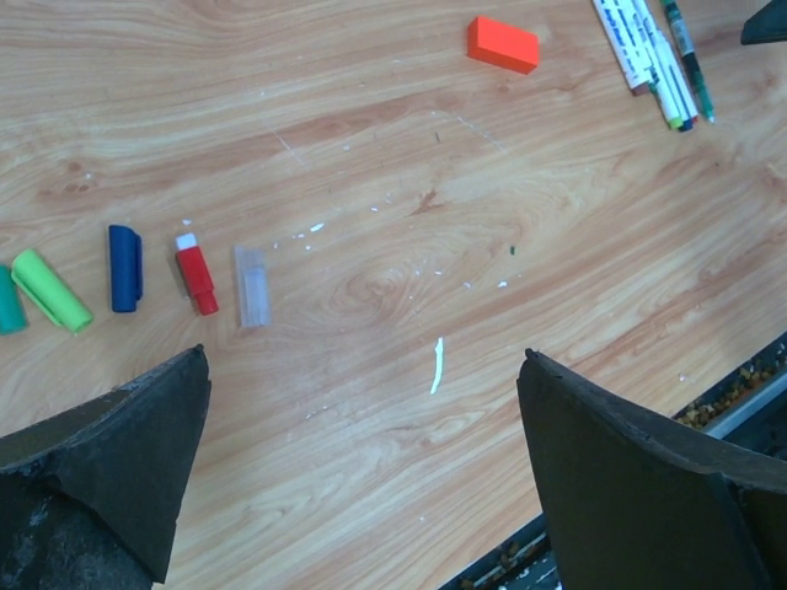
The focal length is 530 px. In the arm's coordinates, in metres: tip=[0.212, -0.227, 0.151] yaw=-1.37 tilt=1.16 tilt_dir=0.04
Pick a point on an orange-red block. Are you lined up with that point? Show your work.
Orange-red block: pixel (503, 43)
Going straight down, the gripper lands at: (270, 393)
Offset right in the picture ~ 0.140 m
Offset up in the picture ~ 0.239 m
Picture right, in the arm's axes = (cos(yaw), sin(yaw)) = (cos(-1.37), sin(-1.37)) = (0.199, -0.980)
Picture up, in the arm's axes = (-sin(yaw), cos(yaw)) = (0.980, 0.199)
Move = offset right * picture right + offset up * picture up = 0.140 * (0.199, -0.980) + 0.239 * (0.980, 0.199) = (0.262, -0.090) m
New position = tip + move = (0.212, -0.227) + (0.262, -0.090) = (0.474, -0.317) m
Distance to move = sqrt(0.262**2 + (-0.090)**2) = 0.277 m
Lined up (within 0.02 m)? 0.277 >= 0.02, so no
